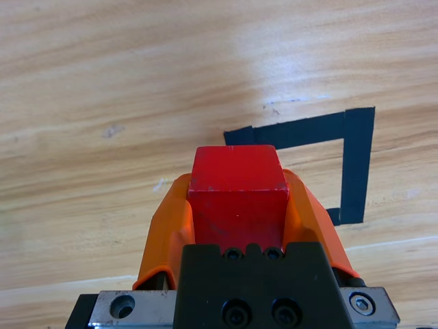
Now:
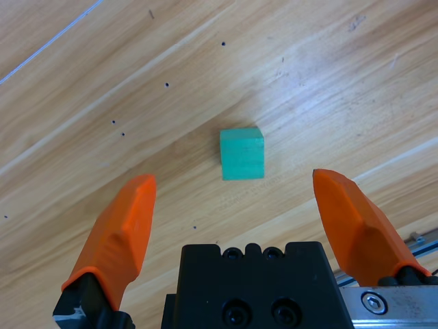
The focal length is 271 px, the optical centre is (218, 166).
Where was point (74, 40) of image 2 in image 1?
out of view
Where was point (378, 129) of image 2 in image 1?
[139, 243]
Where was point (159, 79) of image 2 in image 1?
out of view
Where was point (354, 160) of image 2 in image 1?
[110, 262]
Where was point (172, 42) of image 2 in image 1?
out of view
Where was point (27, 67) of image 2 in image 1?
out of view
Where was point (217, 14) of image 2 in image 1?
out of view
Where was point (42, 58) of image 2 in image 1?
out of view
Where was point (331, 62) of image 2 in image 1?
[81, 162]
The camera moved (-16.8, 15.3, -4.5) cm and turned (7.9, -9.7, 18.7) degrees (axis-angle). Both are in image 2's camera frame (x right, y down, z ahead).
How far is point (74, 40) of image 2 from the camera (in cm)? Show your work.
In image 1: out of view, so can't triangulate
Depth by eye ≈ 25.4 cm
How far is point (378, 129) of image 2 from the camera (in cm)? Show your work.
In image 1: (139, 243)
Lens distortion: small
Corrected for the turn = (139, 243) rotated by (-7.9, 9.7, -18.7) degrees = (219, 297)
Parallax in y = 297 − 129 = 168 px
Pixels from centre = 297 − 166 = 131 px
Depth = (focal length × move down − pixels from centre × move ahead) ÷ parallax = (271 × 15.3 − 131 × (-4.5)) ÷ 168 = (4146.3 − (-589.5)) ÷ 168 = 4735.8 ÷ 168 = 28.2 cm
